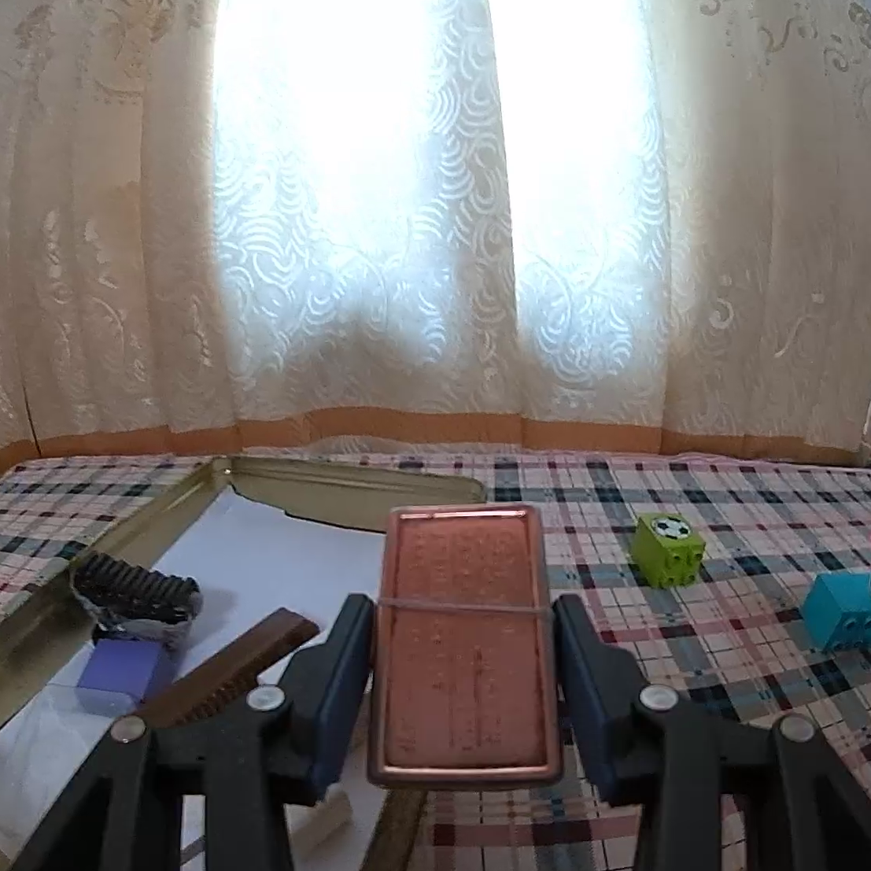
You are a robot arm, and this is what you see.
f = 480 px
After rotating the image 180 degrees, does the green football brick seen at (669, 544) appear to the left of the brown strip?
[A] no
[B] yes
[B]
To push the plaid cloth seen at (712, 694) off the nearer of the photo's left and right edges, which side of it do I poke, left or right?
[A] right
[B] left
[B]
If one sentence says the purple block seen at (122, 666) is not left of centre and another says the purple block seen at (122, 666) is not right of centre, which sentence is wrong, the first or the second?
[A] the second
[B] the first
[B]
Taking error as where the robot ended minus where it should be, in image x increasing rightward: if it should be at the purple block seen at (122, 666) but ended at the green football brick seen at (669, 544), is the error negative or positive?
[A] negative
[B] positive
[B]
